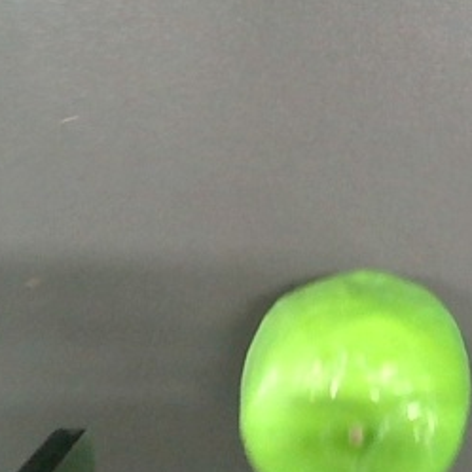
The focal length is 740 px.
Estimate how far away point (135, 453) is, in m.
0.275
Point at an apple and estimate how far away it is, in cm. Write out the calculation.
Pixel: (357, 383)
Opposite edges: (241, 396), (469, 396)
Apparent size = 469 − 241 = 228 px
Real size ≈ 6.8 cm
Distance from the camera = focal length × real size ÷ apparent size = 740 × 6.8 ÷ 228 = 22.1 cm
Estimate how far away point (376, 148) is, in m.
0.264
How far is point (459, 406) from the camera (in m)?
0.213
